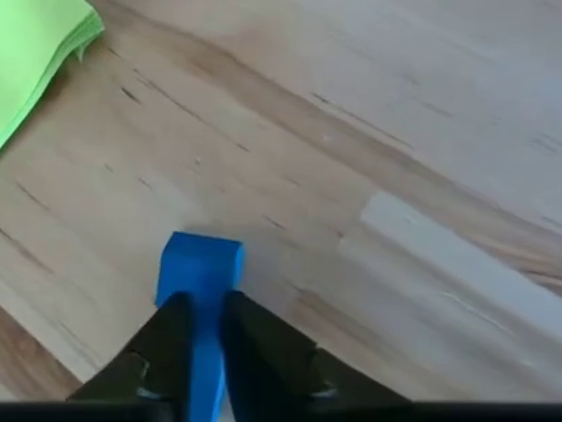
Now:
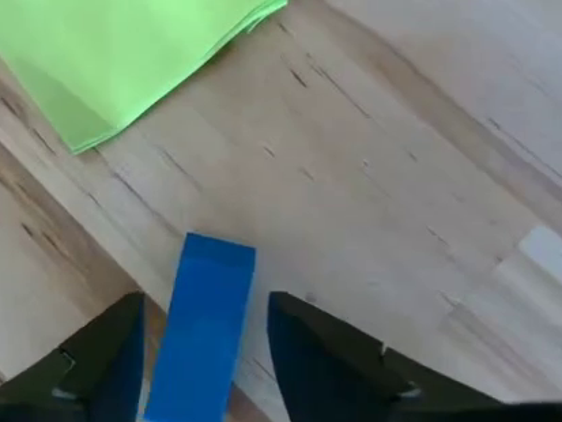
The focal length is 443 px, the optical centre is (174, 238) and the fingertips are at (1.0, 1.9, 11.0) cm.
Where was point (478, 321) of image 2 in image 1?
[327, 305]
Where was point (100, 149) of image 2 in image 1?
out of view
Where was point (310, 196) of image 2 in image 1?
[151, 203]
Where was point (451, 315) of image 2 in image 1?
[301, 301]
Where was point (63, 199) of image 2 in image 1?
out of view
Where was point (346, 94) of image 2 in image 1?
[175, 99]
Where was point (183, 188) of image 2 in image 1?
[36, 215]
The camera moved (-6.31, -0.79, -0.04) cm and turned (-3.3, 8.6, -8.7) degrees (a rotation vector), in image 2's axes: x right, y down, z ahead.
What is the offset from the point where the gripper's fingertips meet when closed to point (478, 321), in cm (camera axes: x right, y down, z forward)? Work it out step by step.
Match in image 1: (327, 305)
Lens distortion: small
Corrected for the turn = (327, 305) rotated by (3.3, -8.6, 8.7) degrees = (246, 294)
Parallax in x = 246 - 478 = -232 px
Pixels from centre = 246 - 174 = 72 px
Depth = (focal length × move right - pixels from centre × move ahead) / parallax = (443 × (-6.31) - 72 × (-0.04)) / (-232) = (-2795.33 - (-2.88)) / (-232) = -2792.45 / (-232) = 12.0 cm
Right of the camera = (x - centre x) × depth / focal length = (478 - 174) × 12.0 / 443 = 8.2 cm
Down from the camera = (y - centre y) × depth / focal length = (321 - 238) × 12.0 / 443 = 2.2 cm
Offset = (right, down, depth) - fingertips = (8.2, 2.2, 12.0) - (1.0, 1.9, 11.0) = (7.2, 0.3, 1.0) cm
If I closed now, would that point be between the fingertips? no
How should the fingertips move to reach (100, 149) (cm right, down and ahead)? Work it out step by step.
Match in image 1: out of view, so can't triangulate
Depth by eye ≈ 13.2 cm
Right of the camera = (x - centre x) × depth / focal length = (100 - 174) × 13.2 / 443 = -2.2 cm
Down from the camera = (y - centre y) × depth / focal length = (149 - 238) × 13.2 / 443 = -2.7 cm
Offset = (right, down, depth) - fingertips = (-2.2, -2.7, 13.2) - (1.0, 1.9, 11.0) = (-3.2, -4.6, 2.2) cm
If I closed now, would that point be between the fingertips? no
